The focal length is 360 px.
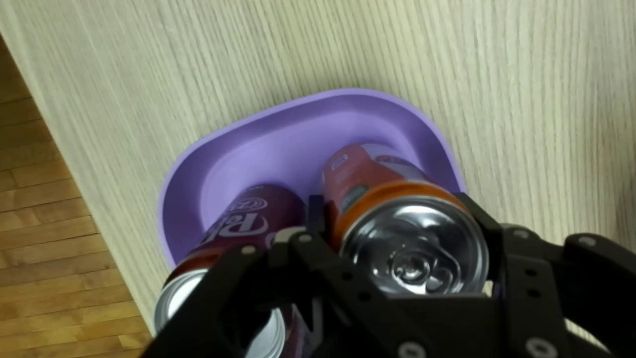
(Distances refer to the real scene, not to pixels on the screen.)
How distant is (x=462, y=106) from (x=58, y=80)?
0.260 metres

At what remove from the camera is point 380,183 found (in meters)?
0.136

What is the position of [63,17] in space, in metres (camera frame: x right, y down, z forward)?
(-0.160, -0.100, 0.226)

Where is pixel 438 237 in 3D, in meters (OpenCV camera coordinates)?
(0.042, 0.021, 0.128)

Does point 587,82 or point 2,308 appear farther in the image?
point 2,308

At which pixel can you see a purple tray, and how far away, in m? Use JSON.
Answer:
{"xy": [292, 143], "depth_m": 0.236}

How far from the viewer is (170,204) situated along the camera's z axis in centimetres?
23.4

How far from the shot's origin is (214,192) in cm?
24.8

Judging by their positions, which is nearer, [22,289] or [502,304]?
[502,304]

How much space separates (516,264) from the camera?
0.332 feet

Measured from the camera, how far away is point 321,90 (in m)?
0.229

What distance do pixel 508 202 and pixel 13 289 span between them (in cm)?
153.0

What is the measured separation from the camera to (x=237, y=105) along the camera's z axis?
0.770 feet

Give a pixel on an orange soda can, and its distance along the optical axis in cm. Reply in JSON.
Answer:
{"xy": [355, 171], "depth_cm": 16.0}

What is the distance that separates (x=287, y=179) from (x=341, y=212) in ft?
0.367

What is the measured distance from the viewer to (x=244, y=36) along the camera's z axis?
223 millimetres

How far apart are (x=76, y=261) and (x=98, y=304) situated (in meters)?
0.164

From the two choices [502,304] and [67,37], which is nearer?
[502,304]

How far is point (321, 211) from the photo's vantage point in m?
0.145
